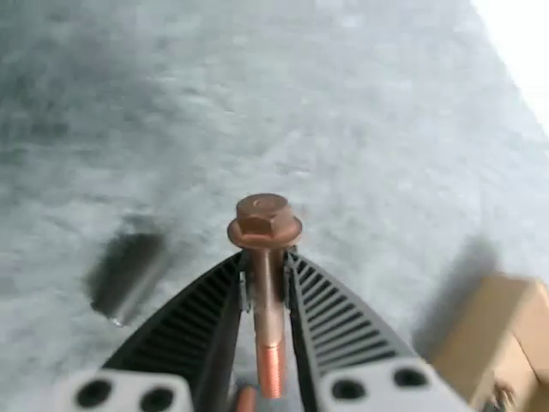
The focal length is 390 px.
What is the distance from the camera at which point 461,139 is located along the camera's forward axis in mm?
290

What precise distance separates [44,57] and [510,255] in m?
0.351

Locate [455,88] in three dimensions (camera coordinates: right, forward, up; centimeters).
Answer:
(13.3, 28.5, 8.7)

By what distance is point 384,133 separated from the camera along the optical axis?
24.7 centimetres

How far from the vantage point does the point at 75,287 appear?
15.3 centimetres

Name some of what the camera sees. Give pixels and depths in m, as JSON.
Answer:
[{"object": "held bolt", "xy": [264, 226], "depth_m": 0.109}]

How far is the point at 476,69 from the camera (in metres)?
0.299

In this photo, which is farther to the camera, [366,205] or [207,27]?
[366,205]

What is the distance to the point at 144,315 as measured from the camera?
0.167 metres

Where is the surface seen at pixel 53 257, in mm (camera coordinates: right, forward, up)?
(-84, 149, -19)

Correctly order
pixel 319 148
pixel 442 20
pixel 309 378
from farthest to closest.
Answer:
pixel 442 20, pixel 319 148, pixel 309 378

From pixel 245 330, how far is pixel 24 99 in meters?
0.137

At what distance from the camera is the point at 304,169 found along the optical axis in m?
0.213

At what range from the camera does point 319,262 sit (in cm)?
21.8

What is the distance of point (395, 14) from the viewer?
25.1 centimetres

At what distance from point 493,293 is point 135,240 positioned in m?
0.257

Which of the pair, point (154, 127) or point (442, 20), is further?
point (442, 20)
